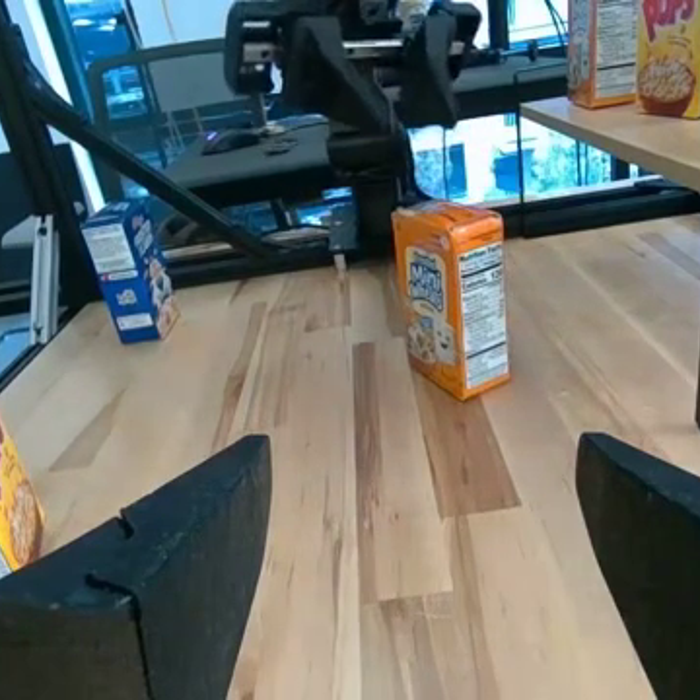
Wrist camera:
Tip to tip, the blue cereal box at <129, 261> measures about 129 millimetres.
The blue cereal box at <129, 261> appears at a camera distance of 575 millimetres.
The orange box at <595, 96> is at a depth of 551 millimetres.
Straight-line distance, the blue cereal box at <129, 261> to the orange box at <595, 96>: 442 millimetres.
